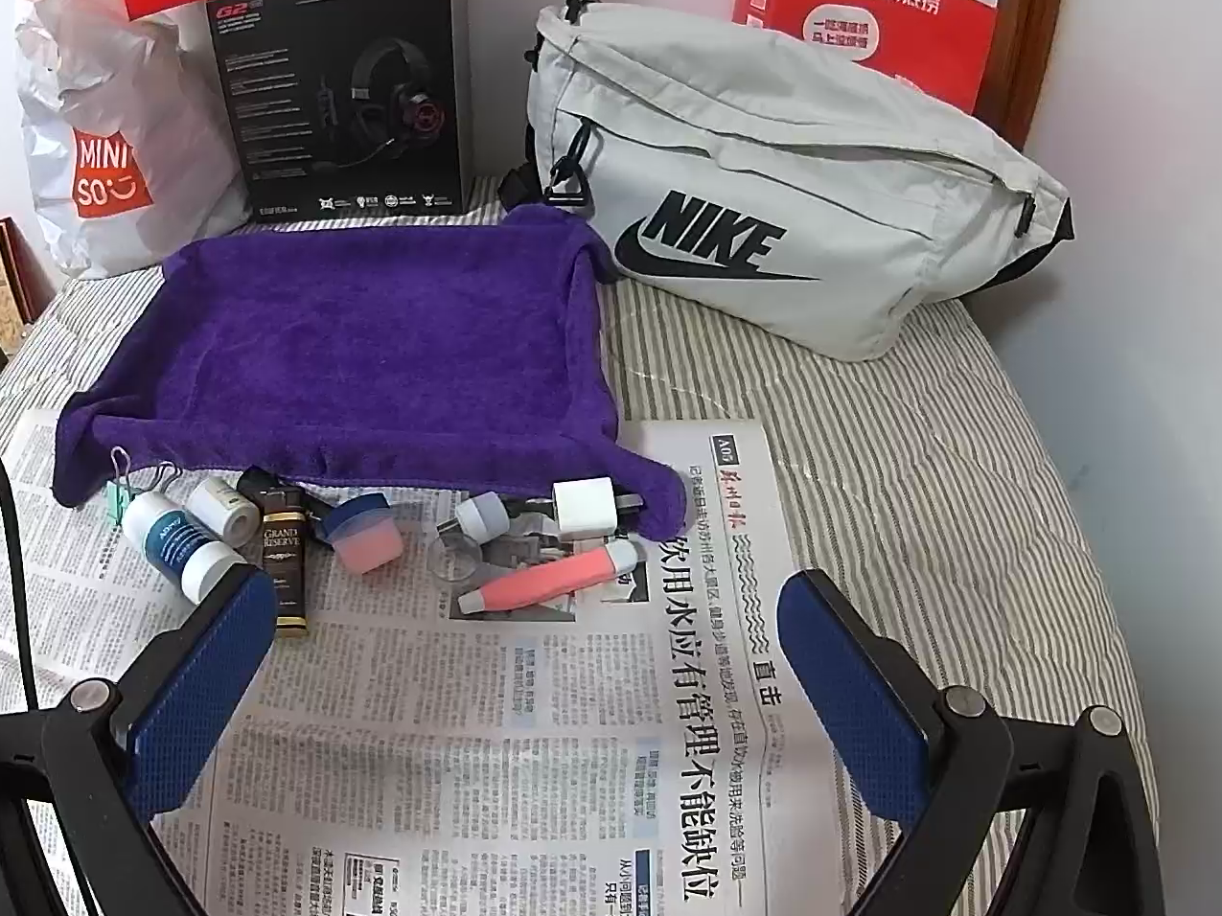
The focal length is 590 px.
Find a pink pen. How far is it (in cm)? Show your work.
Position in the image: (528, 586)
Endpoints: (460, 607), (640, 552)
Apparent span = sqrt((640 - 460)**2 + (607 - 552)**2) = 188 px
Actual span ~ 9.0 cm
Depth = focal length * actual span / apparent span = 590 * 9.0 / 188 = 28.2 cm
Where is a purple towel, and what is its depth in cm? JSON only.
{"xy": [438, 357], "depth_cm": 38.2}
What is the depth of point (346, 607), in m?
0.269
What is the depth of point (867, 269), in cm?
32.7
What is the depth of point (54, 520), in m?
0.291
